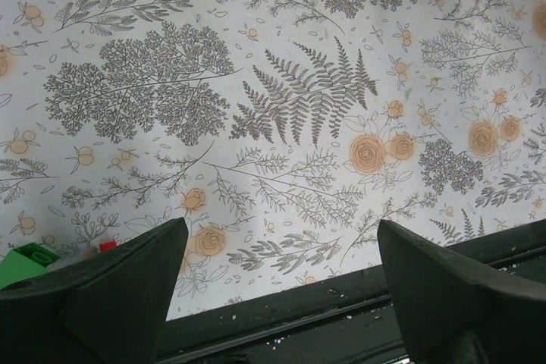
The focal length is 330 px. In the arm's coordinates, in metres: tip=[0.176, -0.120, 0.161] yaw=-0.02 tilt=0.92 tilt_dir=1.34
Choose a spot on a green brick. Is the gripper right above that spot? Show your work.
Green brick: at (16, 265)
Spot straight below the gripper: (239, 209)
Offset right in the image ≈ -0.159 m
Offset up in the image ≈ -0.037 m
Image right, in the arm's axes = (cos(yaw), sin(yaw)) = (cos(-0.02), sin(-0.02)) = (1.000, -0.020)
Image up, in the arm's axes = (-sin(yaw), cos(yaw)) = (0.020, 1.000)
Move = offset right · image right + offset up · image up = -0.159 · (1.000, -0.020) + (-0.037) · (0.020, 1.000) = (-0.160, -0.034) m
Goal = tip + move = (0.176, -0.120) + (-0.160, -0.034) = (0.016, -0.154) m
Distance to move = √((-0.160)² + (-0.034)²) = 0.164 m
Lined up (within 0.02 m)? 0.164 ≥ 0.02, so no
